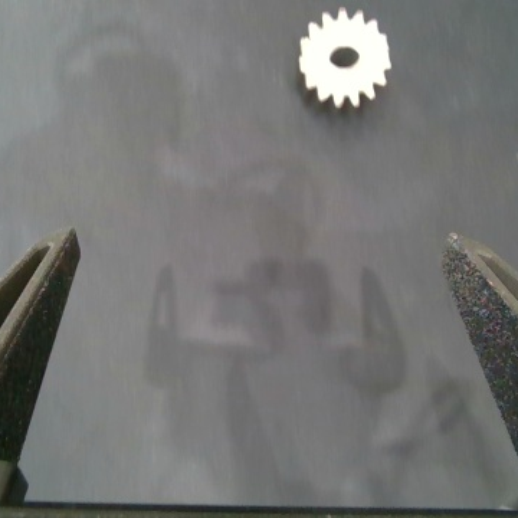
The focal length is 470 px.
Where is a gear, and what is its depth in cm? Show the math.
Pixel: (344, 59)
Opposite edges: (300, 64), (387, 51)
Apparent size = √((387 - 300)² + (64 - 51)²) = 88 px
Real size ≈ 4.2 cm
Depth = focal length · real size / apparent size = 470 · 4.2 / 88 = 22.4 cm
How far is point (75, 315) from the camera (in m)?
0.253
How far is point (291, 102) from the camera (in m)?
0.247
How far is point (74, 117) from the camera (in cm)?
25.3
